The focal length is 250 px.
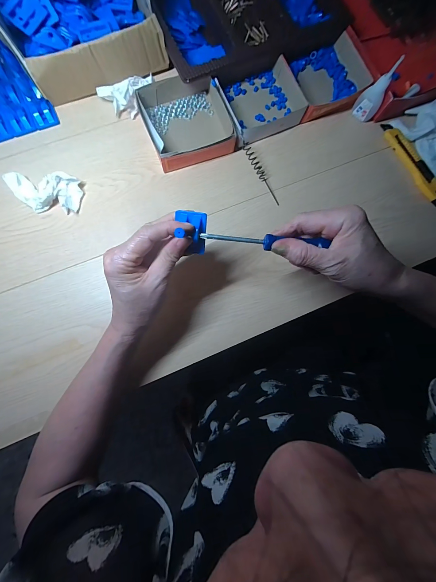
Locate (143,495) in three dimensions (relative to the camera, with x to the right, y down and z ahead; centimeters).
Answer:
(-8.9, 24.5, 30.1)

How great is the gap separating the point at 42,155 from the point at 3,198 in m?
0.087

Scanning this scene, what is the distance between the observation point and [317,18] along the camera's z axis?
0.408 metres

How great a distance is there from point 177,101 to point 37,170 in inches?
9.53

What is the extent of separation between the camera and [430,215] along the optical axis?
0.397m

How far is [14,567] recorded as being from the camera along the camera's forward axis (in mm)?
214

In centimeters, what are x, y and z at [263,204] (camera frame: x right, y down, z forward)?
(7.1, -13.4, 39.0)

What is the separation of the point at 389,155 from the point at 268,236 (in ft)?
1.019

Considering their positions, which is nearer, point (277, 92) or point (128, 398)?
point (277, 92)

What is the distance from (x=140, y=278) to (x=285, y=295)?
21.4 centimetres

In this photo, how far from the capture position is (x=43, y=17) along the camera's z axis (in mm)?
337

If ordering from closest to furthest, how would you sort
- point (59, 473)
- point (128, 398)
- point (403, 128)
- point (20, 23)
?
point (59, 473) < point (20, 23) < point (403, 128) < point (128, 398)

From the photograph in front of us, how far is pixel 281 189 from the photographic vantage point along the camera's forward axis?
0.394 m

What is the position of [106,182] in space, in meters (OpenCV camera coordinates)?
(-0.169, -0.164, 0.379)

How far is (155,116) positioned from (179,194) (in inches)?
5.20

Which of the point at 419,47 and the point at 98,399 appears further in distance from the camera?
the point at 419,47

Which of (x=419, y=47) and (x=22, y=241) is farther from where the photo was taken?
(x=419, y=47)

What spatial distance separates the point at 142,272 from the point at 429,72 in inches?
22.63

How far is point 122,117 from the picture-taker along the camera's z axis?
39.7cm

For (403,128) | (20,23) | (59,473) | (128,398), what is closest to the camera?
(59,473)

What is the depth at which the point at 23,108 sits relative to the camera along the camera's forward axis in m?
0.379

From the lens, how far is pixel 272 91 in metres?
0.414

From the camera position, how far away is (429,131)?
1.293 ft
